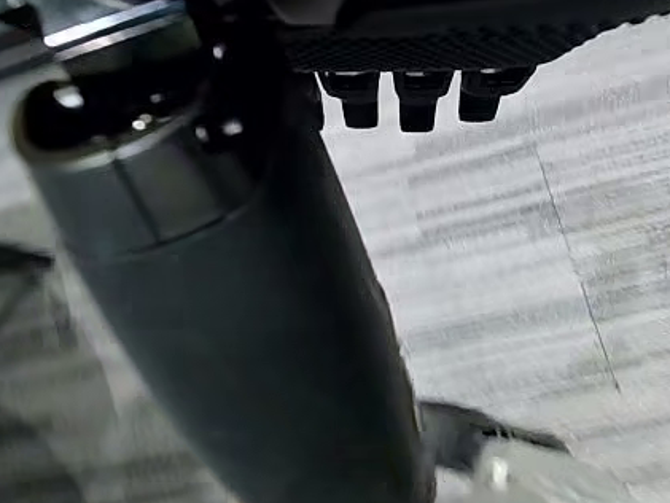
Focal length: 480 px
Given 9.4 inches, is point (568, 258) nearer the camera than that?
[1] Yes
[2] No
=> 2
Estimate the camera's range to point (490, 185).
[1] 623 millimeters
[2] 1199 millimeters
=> 1
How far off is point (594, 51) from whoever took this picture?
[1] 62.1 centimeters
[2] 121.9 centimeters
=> 1
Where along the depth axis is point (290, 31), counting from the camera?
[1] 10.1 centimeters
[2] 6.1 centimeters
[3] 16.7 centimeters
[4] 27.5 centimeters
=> 2
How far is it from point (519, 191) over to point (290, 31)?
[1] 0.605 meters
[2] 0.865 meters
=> 1
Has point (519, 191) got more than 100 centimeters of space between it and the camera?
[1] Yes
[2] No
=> 2
